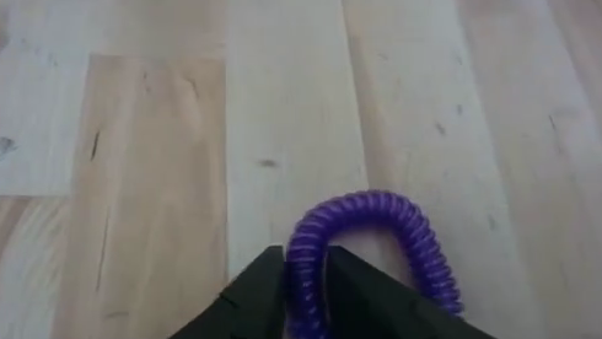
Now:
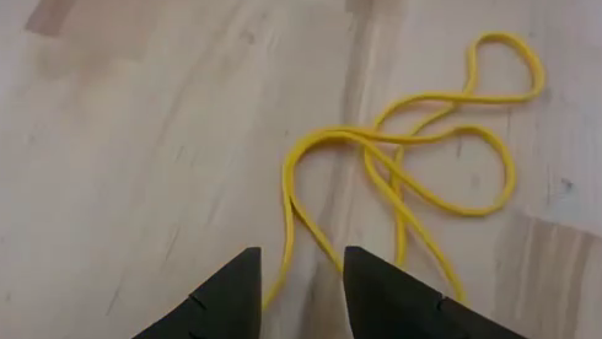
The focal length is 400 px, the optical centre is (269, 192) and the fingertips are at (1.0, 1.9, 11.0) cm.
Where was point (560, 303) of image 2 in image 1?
out of view
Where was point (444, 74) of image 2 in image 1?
out of view
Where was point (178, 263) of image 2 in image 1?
out of view
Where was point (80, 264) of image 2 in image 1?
out of view
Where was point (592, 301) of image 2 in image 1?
[8, 281]
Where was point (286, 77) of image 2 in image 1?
out of view
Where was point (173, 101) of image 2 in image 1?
out of view
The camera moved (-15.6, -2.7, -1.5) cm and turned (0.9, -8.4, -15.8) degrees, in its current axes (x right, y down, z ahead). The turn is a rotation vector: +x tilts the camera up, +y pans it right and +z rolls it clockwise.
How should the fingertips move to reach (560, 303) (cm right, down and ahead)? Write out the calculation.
In image 1: out of view, so can't triangulate
Depth: about 12.3 cm
Right of the camera: about 9.1 cm
Down from the camera: about 3.5 cm
From the fingertips = (right, down, depth) - fingertips = (9.1, 3.5, 12.3) - (1.0, 1.9, 11.0) = (8.1, 1.6, 1.3) cm
Is that point where the fingertips would close? no
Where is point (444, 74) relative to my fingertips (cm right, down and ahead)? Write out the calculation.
In image 1: out of view, so can't triangulate
Depth: about 15.0 cm
Right of the camera = (x - centre x) * depth / focal length = (444 - 269) * 15.0 / 400 = 6.6 cm
Down from the camera = (y - centre y) * depth / focal length = (74 - 192) * 15.0 / 400 = -4.4 cm
From the fingertips = (right, down, depth) - fingertips = (6.6, -4.4, 15.0) - (1.0, 1.9, 11.0) = (5.6, -6.3, 4.0) cm
Is that point where the fingertips would close? no
